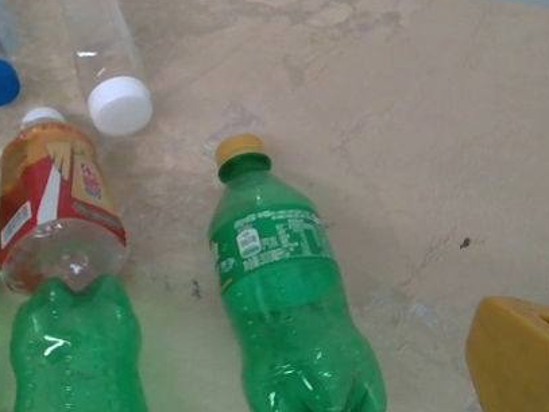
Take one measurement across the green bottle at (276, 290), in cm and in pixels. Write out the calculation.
Real span ≈ 5.8 cm
Opposite edges: (226, 310), (338, 266)
Span in pixels = sqrt((338 - 226)^2 + (310 - 266)^2) = 120 px
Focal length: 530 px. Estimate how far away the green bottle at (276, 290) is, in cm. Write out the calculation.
Depth = focal length * real span / span in pixels = 530 * 5.8 / 120 = 25.6 cm
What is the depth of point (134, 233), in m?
0.33
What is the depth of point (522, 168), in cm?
34.6
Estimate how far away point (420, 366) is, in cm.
27.2
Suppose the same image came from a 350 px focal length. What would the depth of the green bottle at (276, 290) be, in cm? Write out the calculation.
Depth = focal length * real span / span in pixels = 350 * 5.8 / 120 = 16.9 cm
